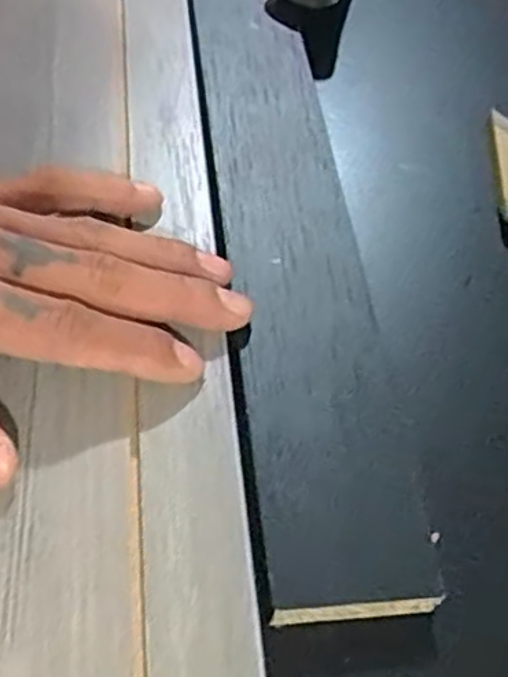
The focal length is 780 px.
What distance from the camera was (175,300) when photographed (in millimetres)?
259

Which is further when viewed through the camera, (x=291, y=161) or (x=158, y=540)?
(x=291, y=161)

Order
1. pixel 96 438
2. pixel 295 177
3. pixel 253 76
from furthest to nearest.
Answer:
1. pixel 253 76
2. pixel 295 177
3. pixel 96 438

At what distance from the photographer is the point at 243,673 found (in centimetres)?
21.6

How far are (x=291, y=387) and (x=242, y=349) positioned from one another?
0.021m

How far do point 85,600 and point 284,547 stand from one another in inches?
2.31

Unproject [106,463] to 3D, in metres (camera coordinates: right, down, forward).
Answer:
(-0.046, 0.038, 0.243)

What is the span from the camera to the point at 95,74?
1.119 feet

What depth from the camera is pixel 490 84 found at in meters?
0.367

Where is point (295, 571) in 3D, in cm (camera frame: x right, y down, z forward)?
(1.2, 6.7, 23.2)

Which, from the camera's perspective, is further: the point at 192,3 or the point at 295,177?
the point at 192,3

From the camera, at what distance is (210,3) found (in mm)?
373

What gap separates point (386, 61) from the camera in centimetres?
37.8

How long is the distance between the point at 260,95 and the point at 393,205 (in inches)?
3.08

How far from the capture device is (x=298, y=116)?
33.6 cm

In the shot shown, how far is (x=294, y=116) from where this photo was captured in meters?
0.336

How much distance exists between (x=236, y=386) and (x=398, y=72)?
19.7 centimetres

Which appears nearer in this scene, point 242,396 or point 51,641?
point 51,641

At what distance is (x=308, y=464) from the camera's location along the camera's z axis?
25.0cm

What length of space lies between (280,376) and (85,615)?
96 millimetres

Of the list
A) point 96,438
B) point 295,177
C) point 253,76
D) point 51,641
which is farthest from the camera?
point 253,76

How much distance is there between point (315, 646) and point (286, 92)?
8.88 inches

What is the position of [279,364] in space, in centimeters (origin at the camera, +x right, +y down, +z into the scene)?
(0.8, 0.9, 26.9)
